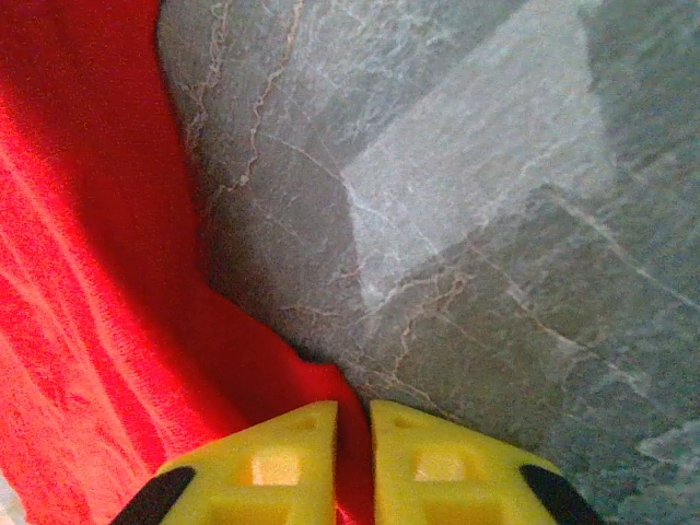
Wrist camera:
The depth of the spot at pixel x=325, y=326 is 9.2 cm.
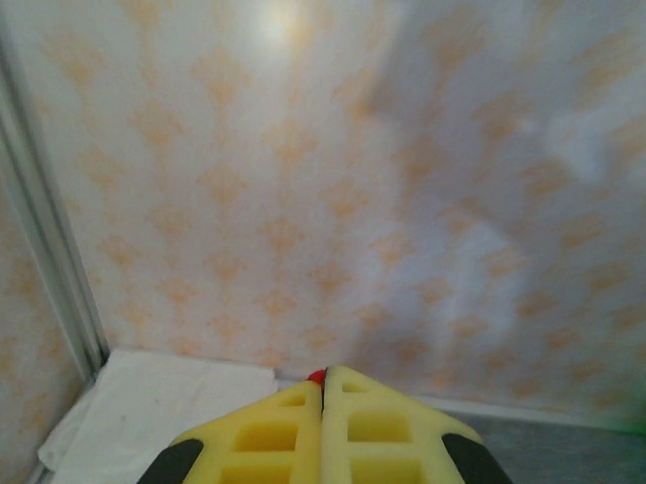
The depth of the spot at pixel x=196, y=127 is 42.3 cm.
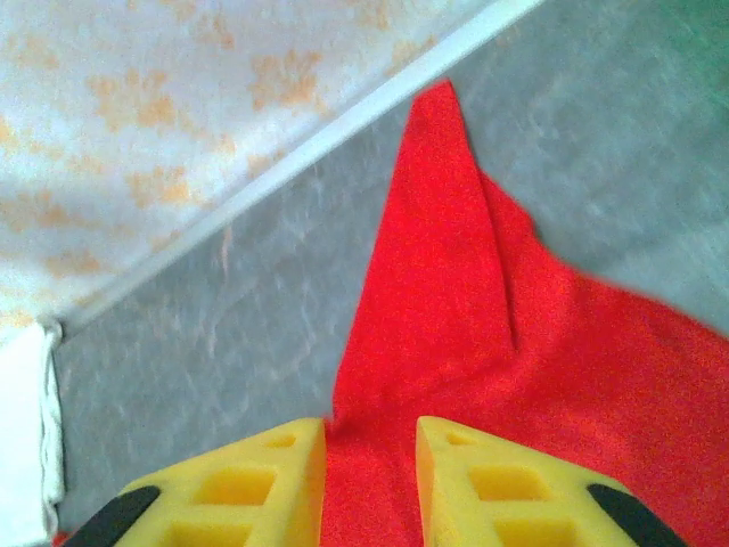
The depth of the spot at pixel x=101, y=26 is 22.8 cm.
